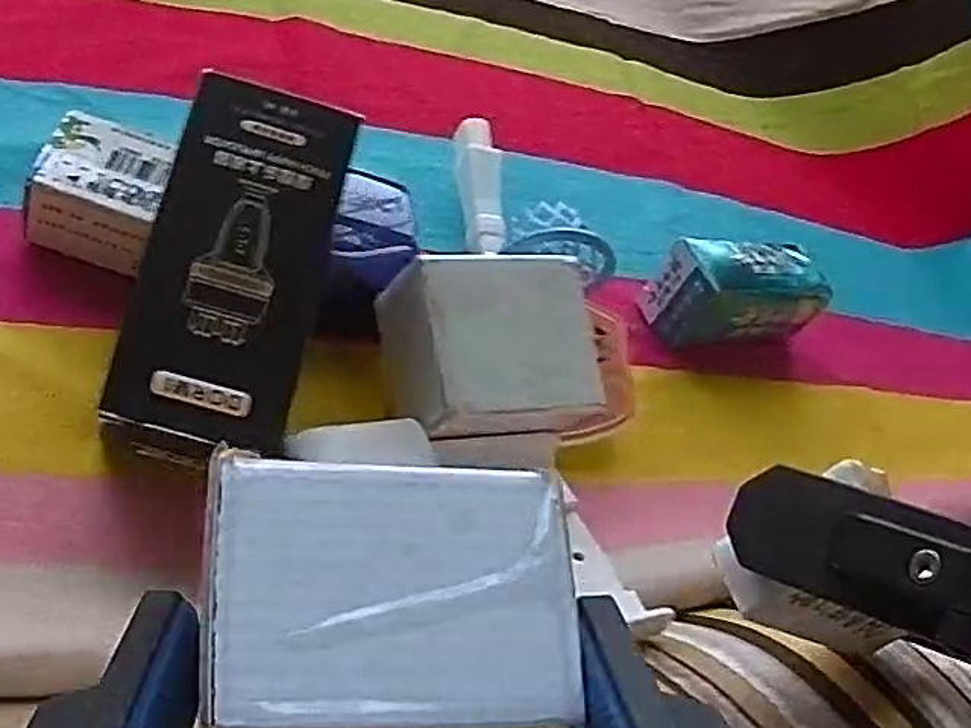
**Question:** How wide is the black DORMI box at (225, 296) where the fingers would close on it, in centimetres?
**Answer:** 3.8 centimeters

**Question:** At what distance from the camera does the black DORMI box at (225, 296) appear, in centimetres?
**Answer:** 19.1 centimeters

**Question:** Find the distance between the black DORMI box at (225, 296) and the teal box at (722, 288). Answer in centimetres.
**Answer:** 17.6 centimeters

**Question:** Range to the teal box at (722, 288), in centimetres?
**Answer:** 29.1 centimeters

